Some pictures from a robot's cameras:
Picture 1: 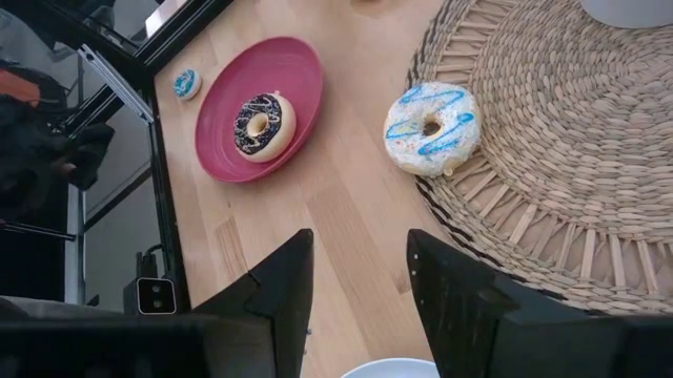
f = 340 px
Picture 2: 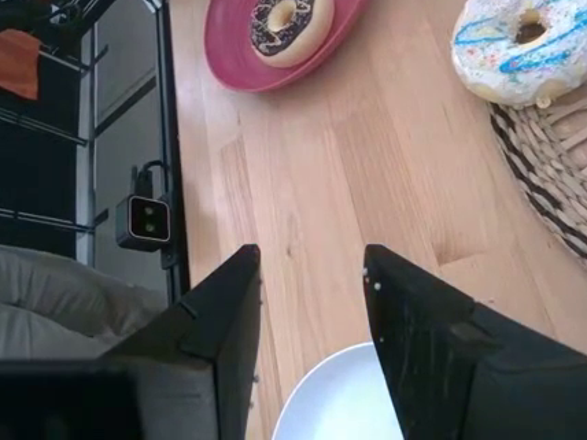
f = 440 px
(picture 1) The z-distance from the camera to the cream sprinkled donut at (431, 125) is thirty centimetres.
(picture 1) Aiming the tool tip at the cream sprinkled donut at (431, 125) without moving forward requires seven centimetres to the right and zero centimetres up.
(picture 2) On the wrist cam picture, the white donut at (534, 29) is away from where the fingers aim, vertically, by five centimetres up.
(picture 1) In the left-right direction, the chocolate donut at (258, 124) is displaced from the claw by ten centimetres to the left.
